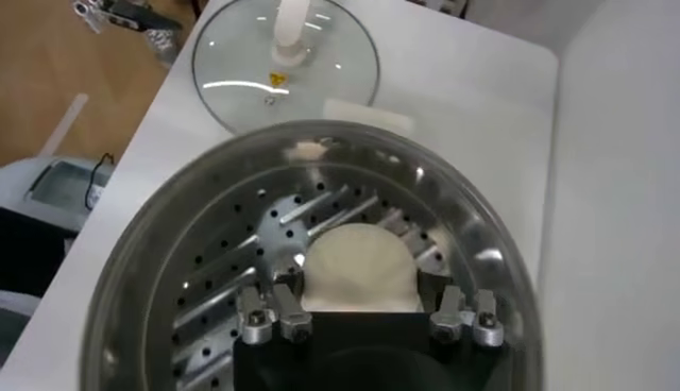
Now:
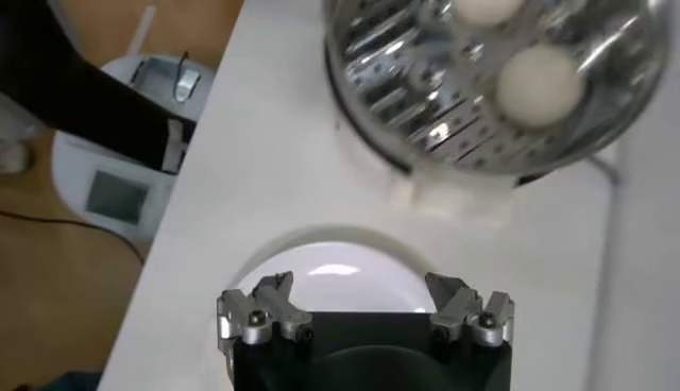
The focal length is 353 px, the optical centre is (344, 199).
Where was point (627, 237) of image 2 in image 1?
out of view
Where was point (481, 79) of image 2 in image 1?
hidden
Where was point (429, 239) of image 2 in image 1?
out of view
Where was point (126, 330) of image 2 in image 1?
out of view
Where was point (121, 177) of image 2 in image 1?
out of view
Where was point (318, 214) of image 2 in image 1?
out of view
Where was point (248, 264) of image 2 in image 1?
out of view
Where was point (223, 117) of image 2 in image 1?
[58, 329]
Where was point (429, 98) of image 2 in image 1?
out of view
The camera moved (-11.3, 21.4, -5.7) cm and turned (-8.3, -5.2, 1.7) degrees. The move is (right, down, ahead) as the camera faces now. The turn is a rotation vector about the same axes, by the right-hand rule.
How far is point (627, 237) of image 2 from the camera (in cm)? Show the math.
In image 1: out of view, so can't triangulate
Depth by eye ≈ 45.0 cm
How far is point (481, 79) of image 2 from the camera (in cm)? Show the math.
In image 1: hidden, so can't triangulate
Depth by eye ≈ 35.8 cm
